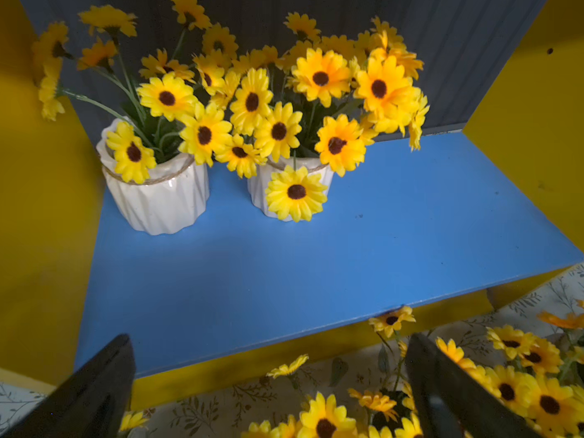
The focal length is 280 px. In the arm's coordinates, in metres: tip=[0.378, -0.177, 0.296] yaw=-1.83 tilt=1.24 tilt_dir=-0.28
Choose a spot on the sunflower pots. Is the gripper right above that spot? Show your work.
Sunflower pots: at (157, 199)
Spot straight below the gripper: (254, 411)
Error right in the image ≈ -0.089 m
Error up in the image ≈ 0.130 m
Image right, in the arm's axes = (cos(yaw), sin(yaw)) = (cos(-1.83), sin(-1.83)) = (-0.256, -0.967)
Image up, in the arm's axes = (-sin(yaw), cos(yaw)) = (0.967, -0.256)
Move = error right × image right + error up × image up = -0.089 × (-0.256, -0.967) + 0.130 × (0.967, -0.256) = (0.148, 0.053) m
New position = tip + move = (0.378, -0.177) + (0.148, 0.053) = (0.526, -0.124) m
Length of the move = √(0.148² + 0.053²) = 0.157 m
Lined up (within 0.02 m)? 0.157 ≥ 0.02, so no
